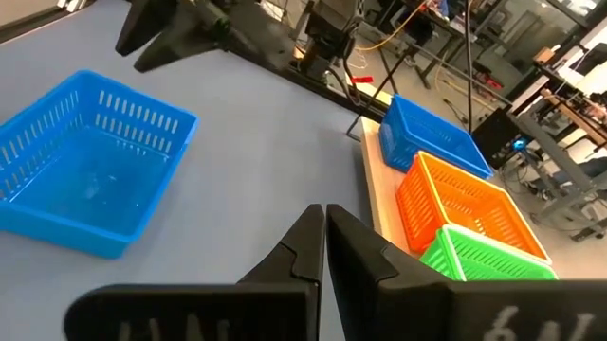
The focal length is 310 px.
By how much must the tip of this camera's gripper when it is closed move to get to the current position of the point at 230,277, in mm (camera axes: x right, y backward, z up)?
(-73, -162, -78)

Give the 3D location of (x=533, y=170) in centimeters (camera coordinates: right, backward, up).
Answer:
(256.0, -336.5, -2.8)

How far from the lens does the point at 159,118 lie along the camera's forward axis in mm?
304

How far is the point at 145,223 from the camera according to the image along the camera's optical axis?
0.690 feet

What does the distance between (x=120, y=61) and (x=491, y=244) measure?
48.6cm

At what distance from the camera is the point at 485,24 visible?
4.14 meters

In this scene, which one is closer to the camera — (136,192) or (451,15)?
(136,192)

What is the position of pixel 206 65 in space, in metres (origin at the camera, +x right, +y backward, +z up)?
(-0.152, -0.490, 0.163)

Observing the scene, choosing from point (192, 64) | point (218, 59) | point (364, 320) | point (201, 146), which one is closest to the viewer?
point (364, 320)

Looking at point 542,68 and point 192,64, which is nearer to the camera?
point 192,64

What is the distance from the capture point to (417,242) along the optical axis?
0.33m

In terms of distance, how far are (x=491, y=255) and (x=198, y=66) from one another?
460mm

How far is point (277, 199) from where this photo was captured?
1.192 ft

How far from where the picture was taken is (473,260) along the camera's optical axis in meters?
0.31

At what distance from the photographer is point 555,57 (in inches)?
130.56

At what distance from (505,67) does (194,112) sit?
5081 mm

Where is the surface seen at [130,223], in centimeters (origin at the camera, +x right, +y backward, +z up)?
(-14.5, -26.0, -4.7)

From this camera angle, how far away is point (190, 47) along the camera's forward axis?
262mm

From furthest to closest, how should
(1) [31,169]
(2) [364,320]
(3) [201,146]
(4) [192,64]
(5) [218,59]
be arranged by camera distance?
(5) [218,59] > (4) [192,64] > (3) [201,146] > (1) [31,169] > (2) [364,320]

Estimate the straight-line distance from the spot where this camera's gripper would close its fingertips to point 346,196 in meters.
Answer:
0.32

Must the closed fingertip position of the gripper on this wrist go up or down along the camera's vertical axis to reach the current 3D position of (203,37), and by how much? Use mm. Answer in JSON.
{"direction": "up", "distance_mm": 128}

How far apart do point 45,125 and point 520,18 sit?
5.22 meters

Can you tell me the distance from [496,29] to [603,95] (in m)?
1.74

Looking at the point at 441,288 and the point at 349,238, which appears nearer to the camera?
the point at 441,288

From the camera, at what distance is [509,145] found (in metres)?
2.99

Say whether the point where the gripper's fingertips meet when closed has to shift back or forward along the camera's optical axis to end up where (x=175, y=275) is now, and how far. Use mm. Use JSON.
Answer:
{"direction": "forward", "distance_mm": 141}

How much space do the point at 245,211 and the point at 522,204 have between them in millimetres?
3346
